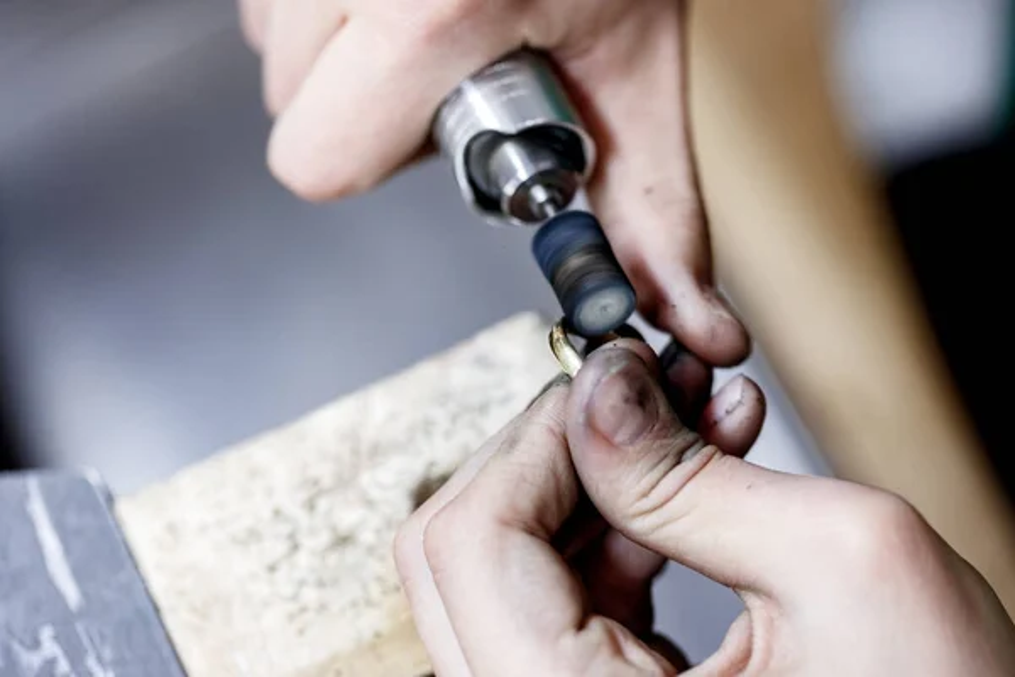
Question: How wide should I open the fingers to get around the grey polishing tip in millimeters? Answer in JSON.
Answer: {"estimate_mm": 12}

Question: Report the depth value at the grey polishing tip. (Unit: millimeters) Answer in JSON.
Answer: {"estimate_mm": 283}

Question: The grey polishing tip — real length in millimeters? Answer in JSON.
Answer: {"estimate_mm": 23}

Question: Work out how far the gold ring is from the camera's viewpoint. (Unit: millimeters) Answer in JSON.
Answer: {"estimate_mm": 290}

